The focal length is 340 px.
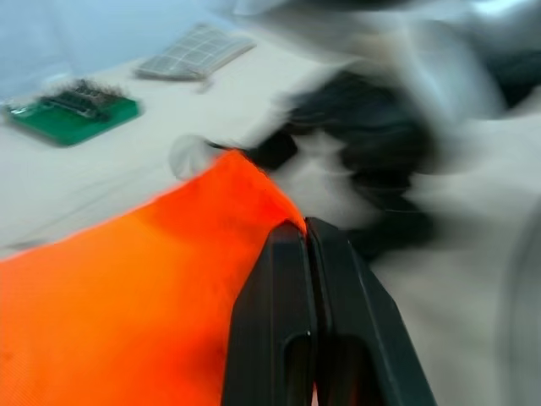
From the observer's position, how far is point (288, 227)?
0.279 feet

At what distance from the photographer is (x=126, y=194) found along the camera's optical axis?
268mm

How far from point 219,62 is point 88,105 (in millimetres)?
221

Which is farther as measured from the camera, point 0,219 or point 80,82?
point 80,82

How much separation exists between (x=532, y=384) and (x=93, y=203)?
0.287 meters

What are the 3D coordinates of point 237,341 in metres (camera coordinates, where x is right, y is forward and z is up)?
(-0.006, 0.058, -0.024)

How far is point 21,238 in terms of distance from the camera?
233mm

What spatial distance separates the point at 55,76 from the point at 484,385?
53.4 centimetres

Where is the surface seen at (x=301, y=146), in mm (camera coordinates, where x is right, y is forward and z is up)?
(16, 169, 28)

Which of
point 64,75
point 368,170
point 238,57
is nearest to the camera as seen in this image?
point 368,170

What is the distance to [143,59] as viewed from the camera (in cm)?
60.0

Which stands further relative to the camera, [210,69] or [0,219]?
[210,69]

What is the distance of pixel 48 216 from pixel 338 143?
0.765ft

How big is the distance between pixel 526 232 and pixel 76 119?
42.8cm

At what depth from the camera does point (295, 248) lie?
7.5 centimetres

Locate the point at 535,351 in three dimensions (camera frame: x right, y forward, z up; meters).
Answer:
(0.115, 0.142, -0.065)

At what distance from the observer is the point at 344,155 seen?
13.6 cm

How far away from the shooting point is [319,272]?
0.069m

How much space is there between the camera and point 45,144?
1.182 ft

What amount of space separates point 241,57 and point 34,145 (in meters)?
0.352

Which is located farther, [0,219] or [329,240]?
[0,219]

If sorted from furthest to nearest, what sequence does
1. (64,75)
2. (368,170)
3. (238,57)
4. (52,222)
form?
(238,57)
(64,75)
(52,222)
(368,170)

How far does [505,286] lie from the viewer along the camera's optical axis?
169 mm
